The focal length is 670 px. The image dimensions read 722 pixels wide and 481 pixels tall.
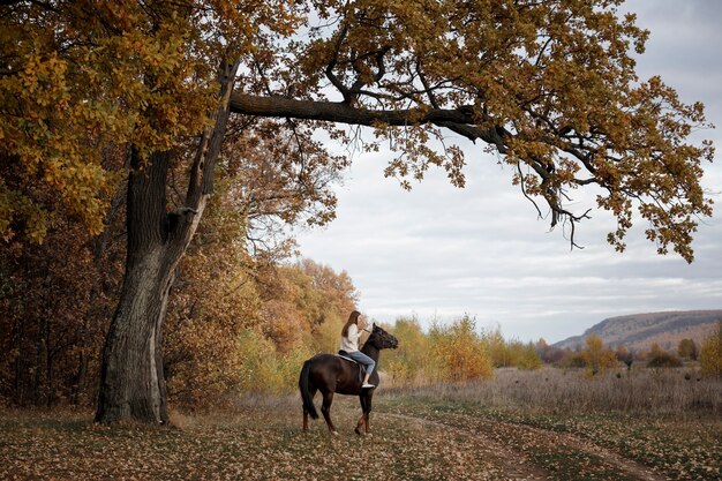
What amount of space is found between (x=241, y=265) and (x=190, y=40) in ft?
42.2

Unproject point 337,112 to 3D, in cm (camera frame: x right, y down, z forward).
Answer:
(-61, -332, 1752)

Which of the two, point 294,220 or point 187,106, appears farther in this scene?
point 294,220

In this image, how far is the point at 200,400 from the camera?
2409 cm

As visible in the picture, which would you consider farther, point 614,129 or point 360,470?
point 614,129

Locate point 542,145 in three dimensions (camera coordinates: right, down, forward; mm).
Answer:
(3886, -2023, 14438)

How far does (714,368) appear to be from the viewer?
3428 cm

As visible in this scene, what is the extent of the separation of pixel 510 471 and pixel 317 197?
466 inches

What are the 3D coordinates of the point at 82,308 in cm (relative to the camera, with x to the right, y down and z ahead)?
(-861, 210, 2086)

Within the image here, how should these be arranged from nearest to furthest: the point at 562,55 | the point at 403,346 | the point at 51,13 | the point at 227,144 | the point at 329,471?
the point at 329,471, the point at 51,13, the point at 562,55, the point at 227,144, the point at 403,346

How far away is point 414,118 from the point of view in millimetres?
16406

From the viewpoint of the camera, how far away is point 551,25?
53.4 ft

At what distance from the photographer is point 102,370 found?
15562 mm

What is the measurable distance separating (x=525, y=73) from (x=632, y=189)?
3649 millimetres

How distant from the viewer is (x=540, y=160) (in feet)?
54.6

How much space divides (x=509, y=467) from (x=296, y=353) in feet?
88.6

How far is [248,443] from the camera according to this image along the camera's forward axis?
13570 millimetres

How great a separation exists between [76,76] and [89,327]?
1206 cm

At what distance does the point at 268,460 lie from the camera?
11.9m

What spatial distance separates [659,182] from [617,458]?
19.9 ft

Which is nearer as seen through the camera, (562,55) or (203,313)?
(562,55)

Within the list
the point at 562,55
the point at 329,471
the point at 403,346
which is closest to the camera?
the point at 329,471

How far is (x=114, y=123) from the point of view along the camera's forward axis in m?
10.9
